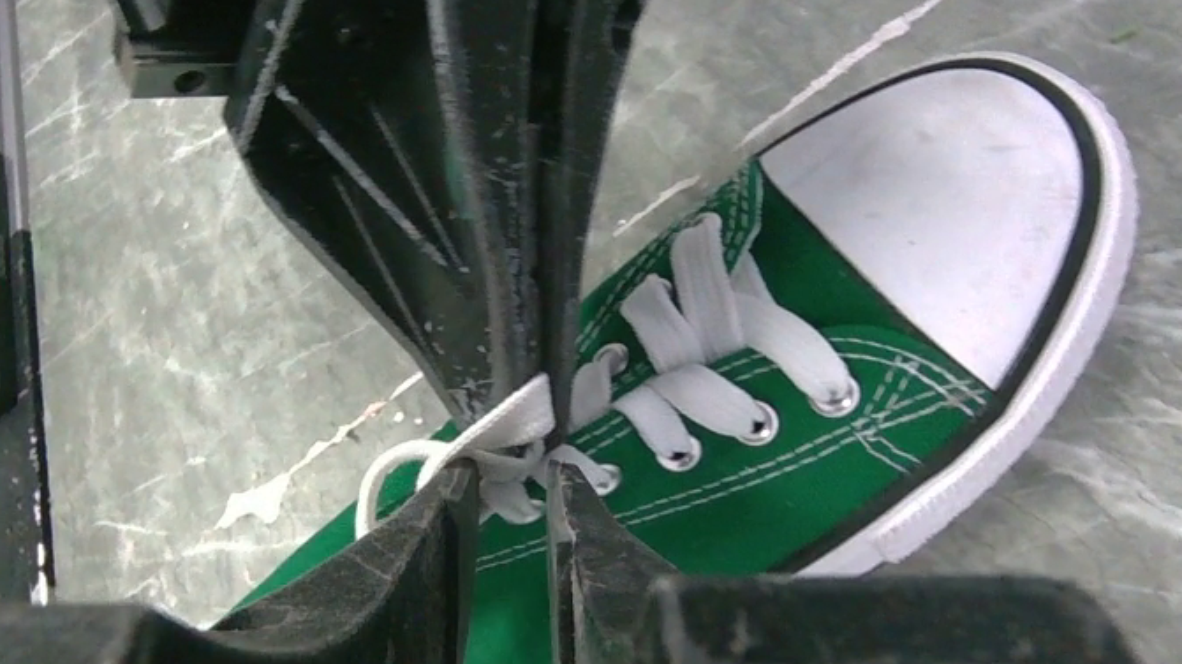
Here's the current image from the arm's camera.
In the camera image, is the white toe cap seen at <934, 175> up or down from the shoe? up
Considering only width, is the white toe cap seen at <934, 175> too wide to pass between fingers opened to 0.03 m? yes
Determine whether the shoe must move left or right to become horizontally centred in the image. left
